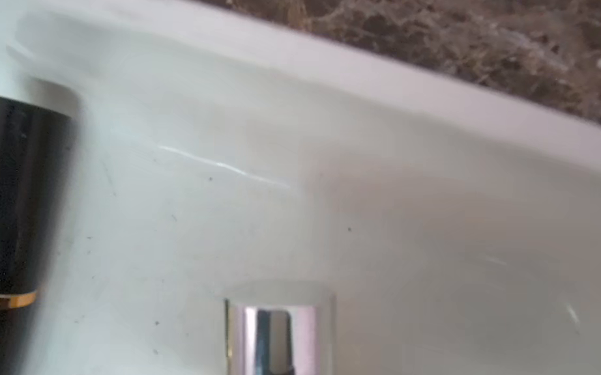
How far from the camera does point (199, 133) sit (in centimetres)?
12.0

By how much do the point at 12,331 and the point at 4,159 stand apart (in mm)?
43

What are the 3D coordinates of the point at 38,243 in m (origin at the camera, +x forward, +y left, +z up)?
(0.115, 0.072, -0.015)

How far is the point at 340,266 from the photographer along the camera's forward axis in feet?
0.403

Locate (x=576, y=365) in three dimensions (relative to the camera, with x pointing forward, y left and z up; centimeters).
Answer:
(11.9, -7.3, -4.4)

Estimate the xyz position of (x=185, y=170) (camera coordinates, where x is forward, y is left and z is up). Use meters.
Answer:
(0.124, 0.033, 0.004)

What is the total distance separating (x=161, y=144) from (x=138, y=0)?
0.066 meters

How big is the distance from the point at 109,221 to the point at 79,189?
1.3 cm

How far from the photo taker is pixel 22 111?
0.359 ft

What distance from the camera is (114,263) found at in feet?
0.406

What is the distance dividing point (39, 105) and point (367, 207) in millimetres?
98

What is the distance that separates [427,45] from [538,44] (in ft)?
0.098

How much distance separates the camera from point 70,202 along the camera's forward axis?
125 mm

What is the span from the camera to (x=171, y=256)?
0.124m

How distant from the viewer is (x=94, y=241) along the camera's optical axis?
4.89 inches

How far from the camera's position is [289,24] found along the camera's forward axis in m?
0.129

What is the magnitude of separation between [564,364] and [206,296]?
0.098 m

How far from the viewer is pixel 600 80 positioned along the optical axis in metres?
0.127
